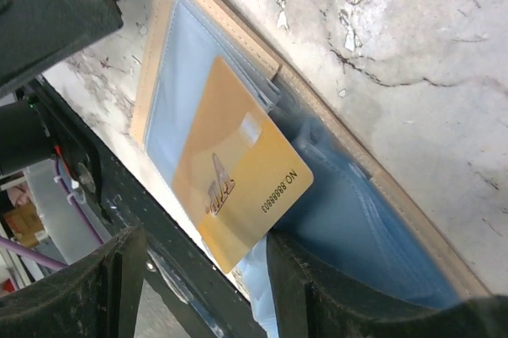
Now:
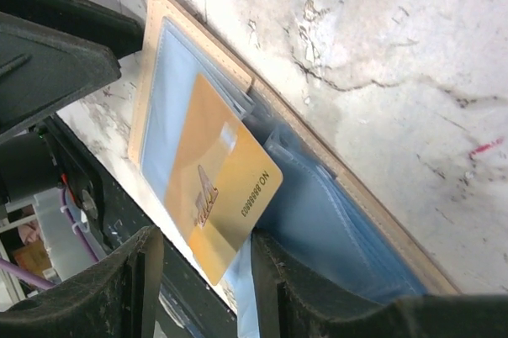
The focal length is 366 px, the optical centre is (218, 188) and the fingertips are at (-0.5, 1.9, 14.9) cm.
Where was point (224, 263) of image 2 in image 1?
[238, 254]
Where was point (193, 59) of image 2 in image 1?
[210, 39]
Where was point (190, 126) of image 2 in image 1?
[204, 112]
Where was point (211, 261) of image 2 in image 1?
[222, 249]
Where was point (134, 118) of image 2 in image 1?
[137, 96]
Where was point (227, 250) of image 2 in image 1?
[242, 242]
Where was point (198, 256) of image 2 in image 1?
[208, 242]
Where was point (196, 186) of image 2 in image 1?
[210, 174]
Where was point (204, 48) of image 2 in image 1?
[224, 27]
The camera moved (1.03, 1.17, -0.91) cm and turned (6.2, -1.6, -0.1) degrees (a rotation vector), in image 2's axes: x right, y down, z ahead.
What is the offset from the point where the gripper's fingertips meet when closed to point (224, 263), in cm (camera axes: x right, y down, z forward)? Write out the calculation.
In image 1: (238, 254)
Lens distortion: small
With the camera's turn undone = (238, 254) rotated by (-6.2, 1.6, 0.1) degrees = (249, 296)
Parallax in y = 296 - 263 = 33 px
Pixels from centre = 296 - 188 = 108 px
Depth = (focal length × move down - pixels from centre × move ahead) / parallax = (366 × 1.17 - 108 × (-0.91)) / 33 = (428.22 - (-98.28)) / 33 = 526.5 / 33 = 16.0 cm
Right of the camera = (x - centre x) × depth / focal length = (224 - 218) × 16.0 / 366 = 0.3 cm
Down from the camera = (y - centre y) × depth / focal length = (263 - 188) × 16.0 / 366 = 3.3 cm
Offset = (right, down, depth) - fingertips = (0.3, 3.3, 16.0) - (-0.5, 1.9, 14.9) = (0.8, 1.4, 1.1) cm
Between the fingers? maybe
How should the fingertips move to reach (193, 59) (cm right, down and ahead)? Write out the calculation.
In image 1: (210, 39)
Lens distortion: small
With the camera's turn undone = (210, 39) rotated by (-6.2, 1.6, 0.1) degrees = (221, 83)
Parallax in x = 221 - 193 = 28 px
Pixels from centre = 221 - 218 = 3 px
Depth = (focal length × move right - pixels from centre × move ahead) / parallax = (366 × 1.03 - 3 × (-0.91)) / 28 = (376.98 - (-2.73)) / 28 = 379.71 / 28 = 13.6 cm
Right of the camera = (x - centre x) × depth / focal length = (193 - 218) × 13.6 / 366 = -0.9 cm
Down from the camera = (y - centre y) × depth / focal length = (59 - 188) × 13.6 / 366 = -4.8 cm
Offset = (right, down, depth) - fingertips = (-0.9, -4.8, 13.6) - (-0.5, 1.9, 14.9) = (-0.4, -6.7, -1.3) cm
Between the fingers? no
